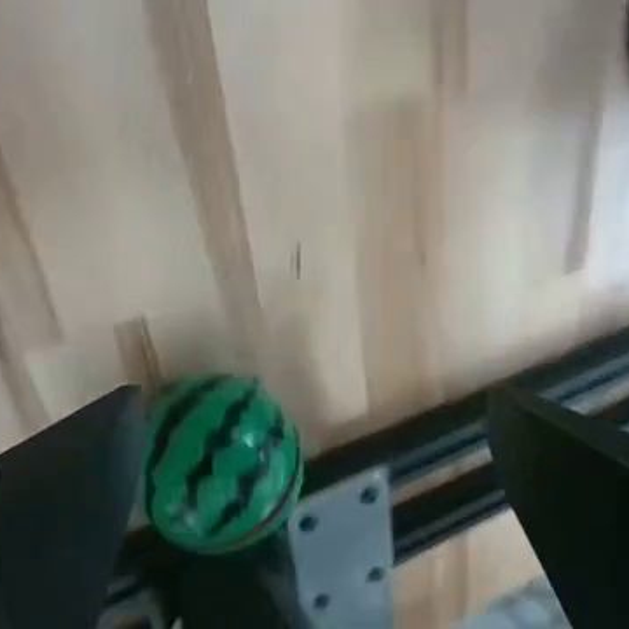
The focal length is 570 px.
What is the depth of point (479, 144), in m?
0.236
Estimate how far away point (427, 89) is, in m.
0.217
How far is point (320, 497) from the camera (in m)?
0.248
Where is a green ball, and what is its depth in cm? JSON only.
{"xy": [224, 472], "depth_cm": 17.8}
